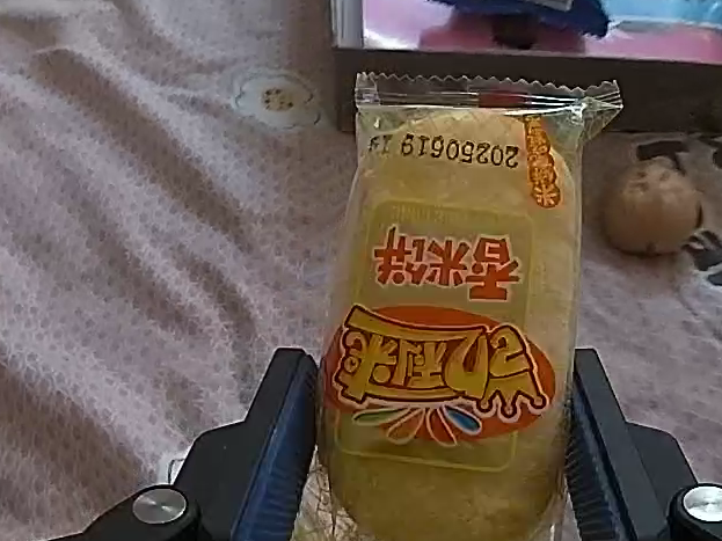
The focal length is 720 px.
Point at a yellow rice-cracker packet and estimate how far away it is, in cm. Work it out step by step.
Location: (443, 374)
Edges: (331, 330), (572, 350)
Span in the image = sqrt((572 - 331)**2 + (350 - 330)**2) = 242 px
Real span ~ 3.8 cm
Depth = focal length * real span / span in the image = 720 * 3.8 / 242 = 11.3 cm
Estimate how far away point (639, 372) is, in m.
0.20
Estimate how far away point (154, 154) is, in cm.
22.8
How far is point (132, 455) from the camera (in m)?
0.16
